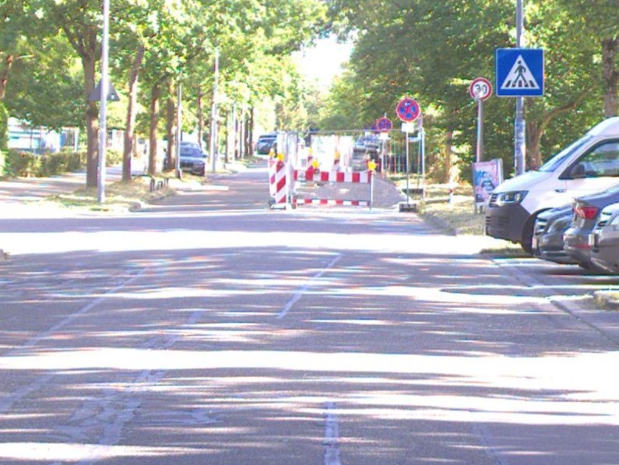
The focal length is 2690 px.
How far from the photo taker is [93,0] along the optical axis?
7792 cm

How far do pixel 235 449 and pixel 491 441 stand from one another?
145cm

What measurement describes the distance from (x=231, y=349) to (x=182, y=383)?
2968mm

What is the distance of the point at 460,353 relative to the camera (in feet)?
67.6

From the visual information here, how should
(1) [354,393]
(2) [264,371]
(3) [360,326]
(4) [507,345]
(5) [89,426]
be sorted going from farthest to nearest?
(3) [360,326] > (4) [507,345] > (2) [264,371] > (1) [354,393] > (5) [89,426]

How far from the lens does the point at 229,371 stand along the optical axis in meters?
18.6

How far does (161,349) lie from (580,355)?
10.7ft

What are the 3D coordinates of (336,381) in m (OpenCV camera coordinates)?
(0.18, 0.98, 17.92)

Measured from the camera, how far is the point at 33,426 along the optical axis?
15047mm

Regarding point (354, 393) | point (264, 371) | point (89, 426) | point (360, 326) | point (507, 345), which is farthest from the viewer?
point (360, 326)

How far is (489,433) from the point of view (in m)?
14.7

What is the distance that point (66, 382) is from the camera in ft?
59.1

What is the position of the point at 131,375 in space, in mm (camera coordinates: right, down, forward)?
(-1231, 978, 18633)

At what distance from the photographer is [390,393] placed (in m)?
17.0

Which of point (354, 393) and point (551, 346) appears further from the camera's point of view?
point (551, 346)

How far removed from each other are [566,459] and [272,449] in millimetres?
1496

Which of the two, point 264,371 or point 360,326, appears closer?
point 264,371

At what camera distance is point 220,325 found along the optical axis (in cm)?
2354

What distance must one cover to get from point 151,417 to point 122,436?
34.6 inches

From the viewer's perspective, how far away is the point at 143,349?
2091 centimetres

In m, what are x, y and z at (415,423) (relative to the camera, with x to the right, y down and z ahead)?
(0.60, 1.07, 15.10)

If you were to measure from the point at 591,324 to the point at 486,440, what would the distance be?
9932 mm

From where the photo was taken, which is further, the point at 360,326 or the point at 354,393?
the point at 360,326
